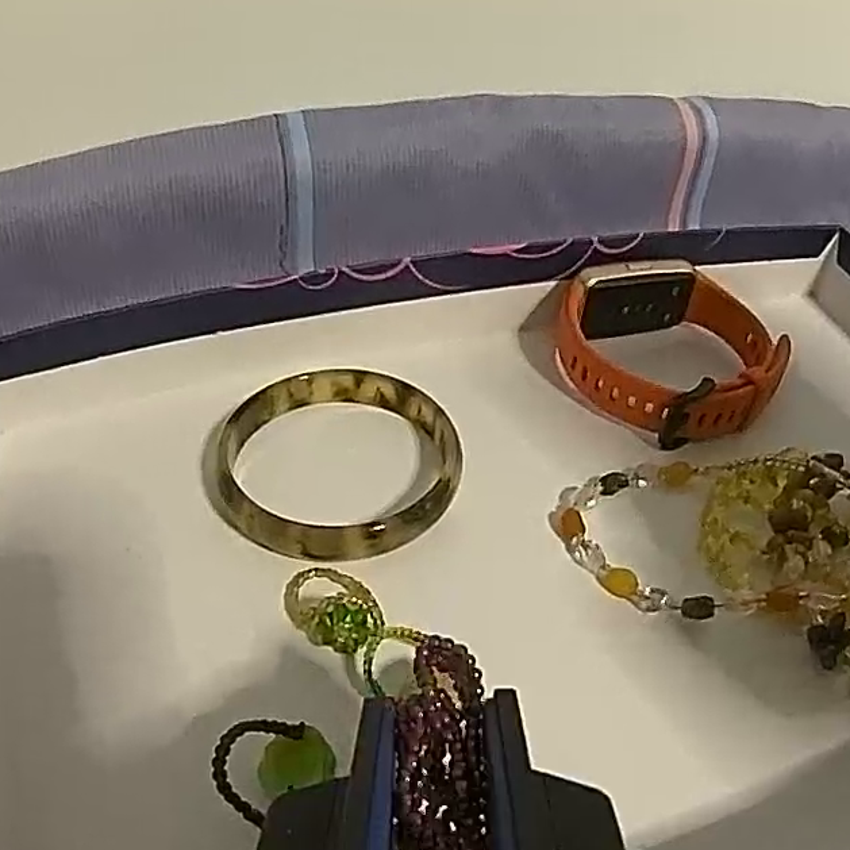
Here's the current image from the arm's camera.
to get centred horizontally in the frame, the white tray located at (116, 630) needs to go right.
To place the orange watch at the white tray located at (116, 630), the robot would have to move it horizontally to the left in the image.
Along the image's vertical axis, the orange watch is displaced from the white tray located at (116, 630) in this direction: up.
